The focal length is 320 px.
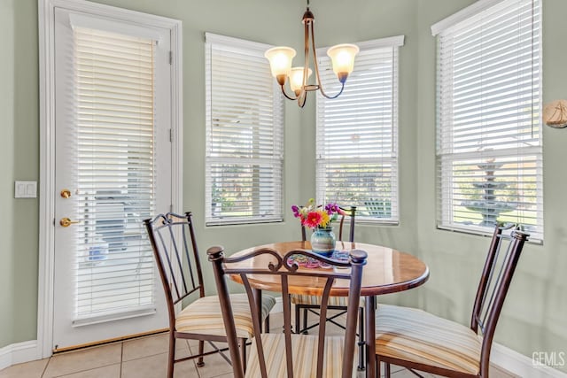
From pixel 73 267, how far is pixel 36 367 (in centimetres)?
66

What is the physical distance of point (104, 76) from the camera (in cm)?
245

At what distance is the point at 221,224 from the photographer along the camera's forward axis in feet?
9.52

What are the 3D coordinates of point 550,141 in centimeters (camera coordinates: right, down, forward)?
(160, -29, 192)

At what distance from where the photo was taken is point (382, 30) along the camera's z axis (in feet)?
9.66

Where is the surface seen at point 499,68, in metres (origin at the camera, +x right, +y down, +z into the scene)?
(1.49, -0.83, 2.23)

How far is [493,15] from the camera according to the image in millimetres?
2266

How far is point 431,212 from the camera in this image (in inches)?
107

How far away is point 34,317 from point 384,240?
2.79 meters

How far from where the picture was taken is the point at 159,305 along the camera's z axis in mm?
2615

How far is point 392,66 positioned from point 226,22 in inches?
61.2

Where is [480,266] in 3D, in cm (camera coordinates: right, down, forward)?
(142, 55, 231)

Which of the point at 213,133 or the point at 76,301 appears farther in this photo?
the point at 213,133

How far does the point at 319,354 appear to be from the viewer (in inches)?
43.9

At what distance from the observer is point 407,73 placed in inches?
113

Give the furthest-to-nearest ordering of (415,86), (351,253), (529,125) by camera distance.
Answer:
(415,86) > (529,125) > (351,253)

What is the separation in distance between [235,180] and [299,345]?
184cm

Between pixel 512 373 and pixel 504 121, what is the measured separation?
1650 millimetres

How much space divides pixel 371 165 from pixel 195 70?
1799mm

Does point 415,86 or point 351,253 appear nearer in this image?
point 351,253

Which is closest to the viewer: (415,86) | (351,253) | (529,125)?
(351,253)

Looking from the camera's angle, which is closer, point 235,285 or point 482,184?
point 482,184

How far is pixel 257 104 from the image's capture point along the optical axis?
306cm
